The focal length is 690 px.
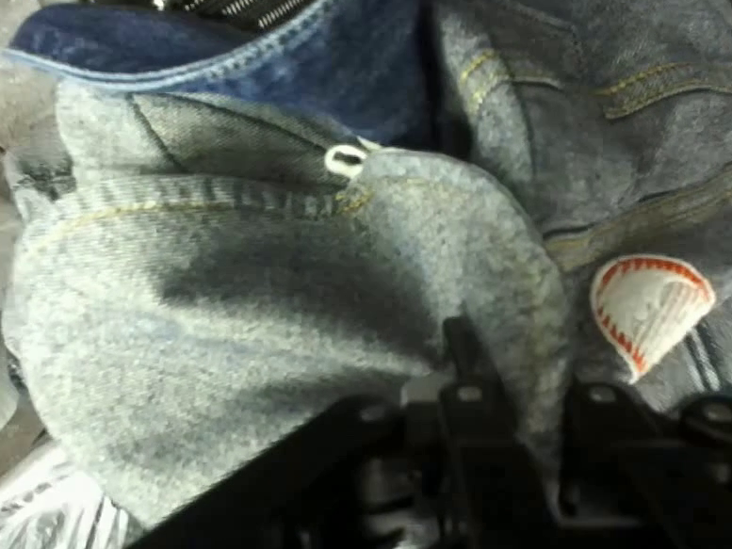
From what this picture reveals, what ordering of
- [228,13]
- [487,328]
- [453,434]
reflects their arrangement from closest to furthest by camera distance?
[453,434], [487,328], [228,13]

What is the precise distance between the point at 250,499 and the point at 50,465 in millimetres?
1098

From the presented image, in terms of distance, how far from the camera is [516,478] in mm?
96

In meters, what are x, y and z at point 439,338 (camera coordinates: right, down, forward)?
(0.017, 0.015, 0.163)

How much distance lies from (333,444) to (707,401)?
0.067m

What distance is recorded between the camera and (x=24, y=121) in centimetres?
129.8

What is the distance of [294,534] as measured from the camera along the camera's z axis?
9.7cm

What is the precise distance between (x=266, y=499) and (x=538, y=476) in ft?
0.126

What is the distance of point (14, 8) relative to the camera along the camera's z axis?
1.192 meters

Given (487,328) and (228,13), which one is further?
(228,13)

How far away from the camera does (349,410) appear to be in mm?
120

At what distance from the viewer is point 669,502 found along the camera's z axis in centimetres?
9.1

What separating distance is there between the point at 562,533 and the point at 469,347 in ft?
0.212

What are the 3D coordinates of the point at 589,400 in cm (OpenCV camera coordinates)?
(4.1, 2.3, 12.6)

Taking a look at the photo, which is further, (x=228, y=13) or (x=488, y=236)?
(x=228, y=13)

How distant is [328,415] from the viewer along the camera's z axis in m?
0.120

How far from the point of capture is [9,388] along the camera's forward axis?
107.6 cm

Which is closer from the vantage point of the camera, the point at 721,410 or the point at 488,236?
the point at 721,410

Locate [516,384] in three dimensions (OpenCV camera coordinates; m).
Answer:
(0.032, 0.023, 0.145)

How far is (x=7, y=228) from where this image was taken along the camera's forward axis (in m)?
1.166

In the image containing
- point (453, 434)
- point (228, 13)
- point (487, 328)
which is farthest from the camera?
point (228, 13)
